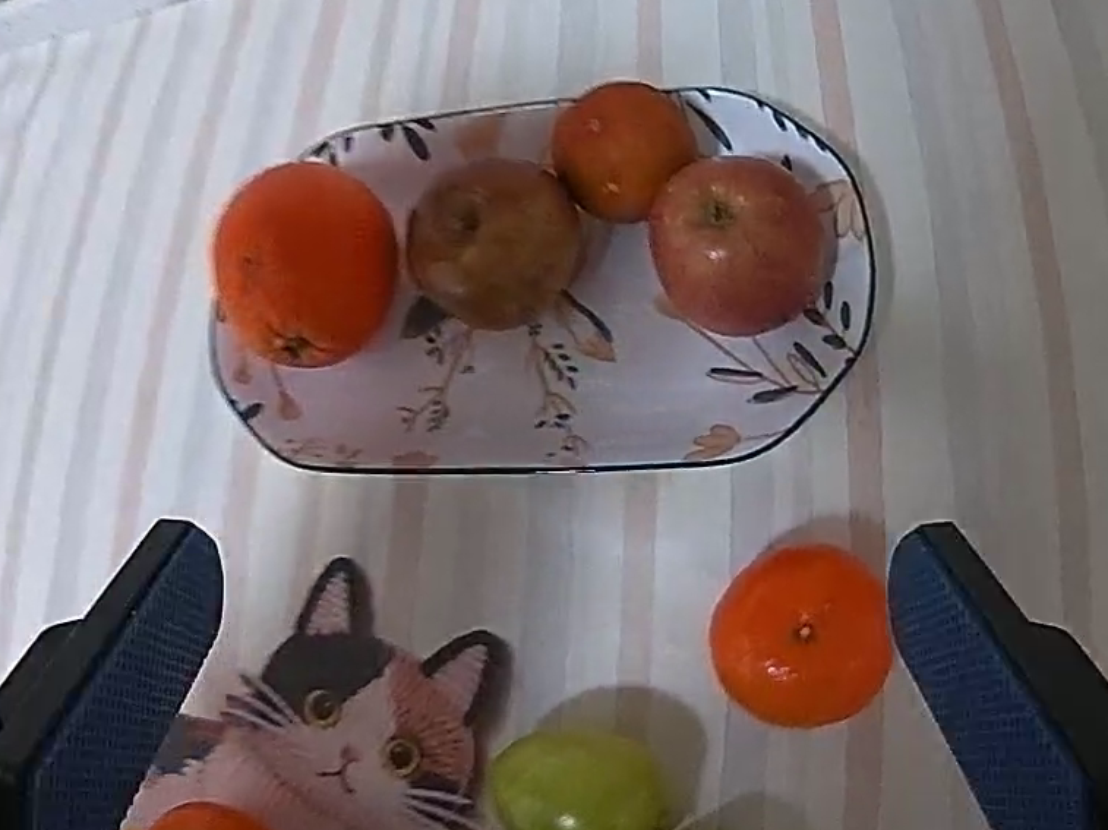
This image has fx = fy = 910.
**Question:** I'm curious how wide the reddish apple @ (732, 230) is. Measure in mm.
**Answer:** Roughly 60mm.

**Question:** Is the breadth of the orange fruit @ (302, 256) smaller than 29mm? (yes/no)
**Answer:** No.

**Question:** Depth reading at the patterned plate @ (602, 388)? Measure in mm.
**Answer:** Roughly 347mm.

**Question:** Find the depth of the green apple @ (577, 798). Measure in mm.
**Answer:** Roughly 257mm.

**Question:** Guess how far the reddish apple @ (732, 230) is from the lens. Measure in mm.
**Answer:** Roughly 293mm.

